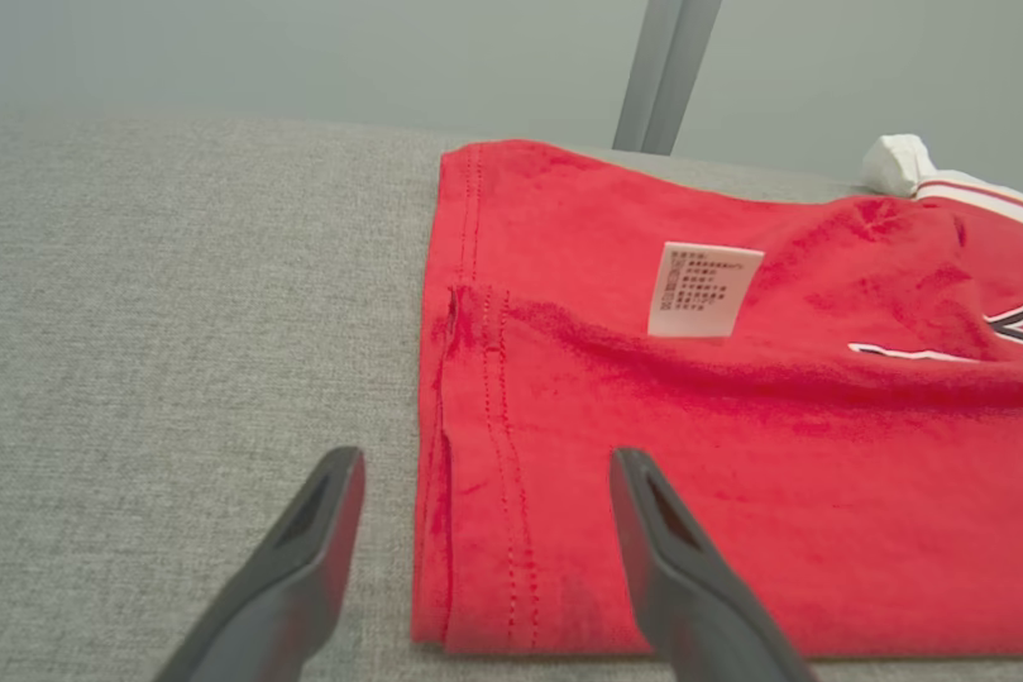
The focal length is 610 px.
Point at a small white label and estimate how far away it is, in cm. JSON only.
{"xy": [704, 290], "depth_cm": 17.6}
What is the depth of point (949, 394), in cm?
17.8
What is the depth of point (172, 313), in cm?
19.1
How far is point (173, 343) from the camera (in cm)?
18.2
